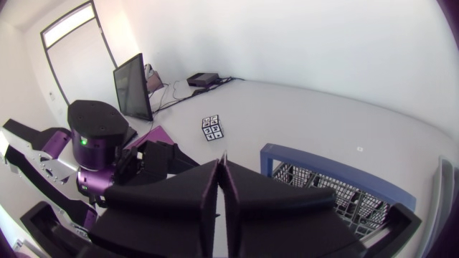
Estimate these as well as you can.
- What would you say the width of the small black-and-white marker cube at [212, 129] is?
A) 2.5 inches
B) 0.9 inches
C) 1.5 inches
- A) 2.5 inches
